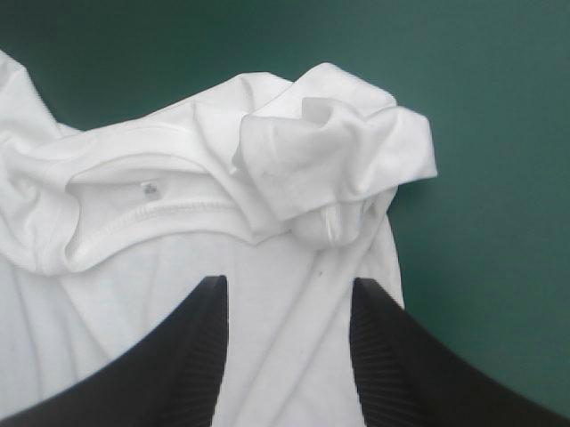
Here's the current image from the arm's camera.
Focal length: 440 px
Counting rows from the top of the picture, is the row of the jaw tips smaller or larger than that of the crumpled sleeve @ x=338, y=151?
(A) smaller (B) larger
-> B
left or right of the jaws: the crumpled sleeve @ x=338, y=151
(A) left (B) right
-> B
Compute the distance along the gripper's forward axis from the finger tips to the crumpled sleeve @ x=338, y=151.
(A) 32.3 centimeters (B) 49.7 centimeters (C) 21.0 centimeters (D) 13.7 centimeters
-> D
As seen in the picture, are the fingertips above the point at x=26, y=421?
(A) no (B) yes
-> B
